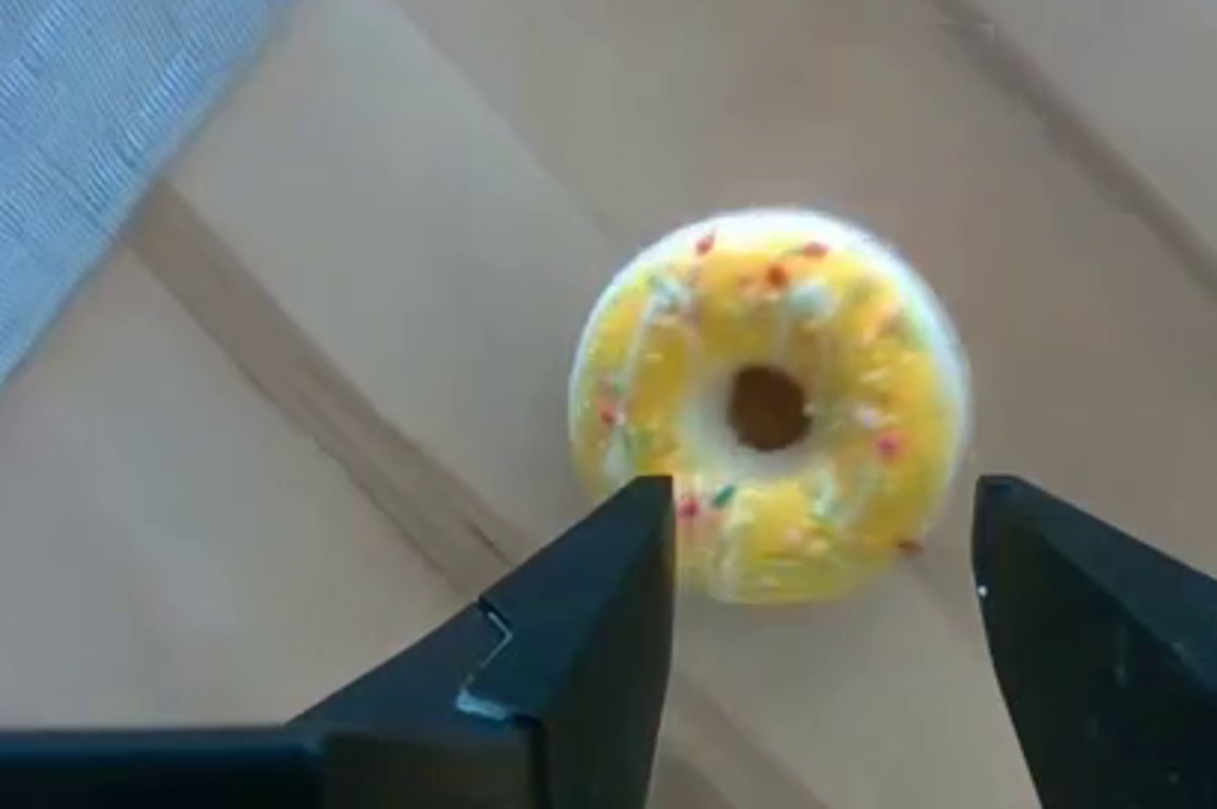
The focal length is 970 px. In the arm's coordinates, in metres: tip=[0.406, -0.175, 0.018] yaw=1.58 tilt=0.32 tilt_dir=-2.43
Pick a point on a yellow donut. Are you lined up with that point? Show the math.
Yellow donut: at (769, 405)
Where the gripper would land: (857, 508)
Gap right in the picture ≈ -0.012 m
Gap up in the picture ≈ 0.011 m
Picture right, in the arm's axes = (cos(yaw), sin(yaw)) = (cos(1.58), sin(1.58)) = (-0.009, 1.000)
Picture up, in the arm's axes = (-sin(yaw), cos(yaw)) = (-1.000, -0.009)
Move = gap right × picture right + gap up × picture up = -0.012 × (-0.009, 1.000) + 0.011 × (-1.000, -0.009) = (-0.011, -0.012) m
Goal = tip + move = (0.406, -0.175) + (-0.011, -0.012) = (0.395, -0.187) m
Length of the move = √((-0.011)² + (-0.012)²) = 0.016 m
Lined up (within 0.02 m)? 0.016 < 0.02, so yes
